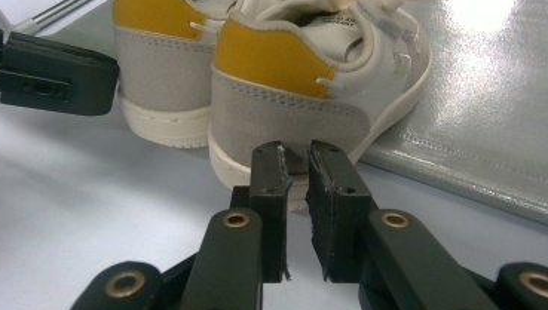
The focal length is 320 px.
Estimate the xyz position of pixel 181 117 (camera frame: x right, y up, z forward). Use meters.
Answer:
(-0.042, 0.017, 0.147)

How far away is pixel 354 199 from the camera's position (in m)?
0.074

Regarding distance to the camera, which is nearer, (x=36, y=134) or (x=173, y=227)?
(x=173, y=227)

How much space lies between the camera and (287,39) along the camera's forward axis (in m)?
0.082

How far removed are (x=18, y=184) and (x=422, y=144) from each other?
0.219 metres

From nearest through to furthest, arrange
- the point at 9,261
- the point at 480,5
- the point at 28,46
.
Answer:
the point at 28,46
the point at 9,261
the point at 480,5

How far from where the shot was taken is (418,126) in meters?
0.180

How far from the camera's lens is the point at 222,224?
67mm

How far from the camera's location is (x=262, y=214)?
0.244 ft

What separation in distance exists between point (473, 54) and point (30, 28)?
352mm

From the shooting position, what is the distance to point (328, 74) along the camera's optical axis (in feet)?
0.285

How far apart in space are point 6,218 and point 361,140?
0.176 m

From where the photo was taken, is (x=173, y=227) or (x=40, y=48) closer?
(x=40, y=48)

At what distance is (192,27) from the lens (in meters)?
0.116

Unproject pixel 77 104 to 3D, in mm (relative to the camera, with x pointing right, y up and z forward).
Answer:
(-83, 21, 134)

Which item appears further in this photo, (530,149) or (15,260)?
(530,149)

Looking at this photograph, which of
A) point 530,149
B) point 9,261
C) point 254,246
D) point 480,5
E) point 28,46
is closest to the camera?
point 254,246

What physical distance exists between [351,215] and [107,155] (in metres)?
0.156

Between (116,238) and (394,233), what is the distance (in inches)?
5.16

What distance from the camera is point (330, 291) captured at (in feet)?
0.428

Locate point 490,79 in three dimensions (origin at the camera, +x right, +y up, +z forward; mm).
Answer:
(134, 47, 200)

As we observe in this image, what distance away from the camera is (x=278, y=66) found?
0.085 meters

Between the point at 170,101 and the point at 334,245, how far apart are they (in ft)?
0.333
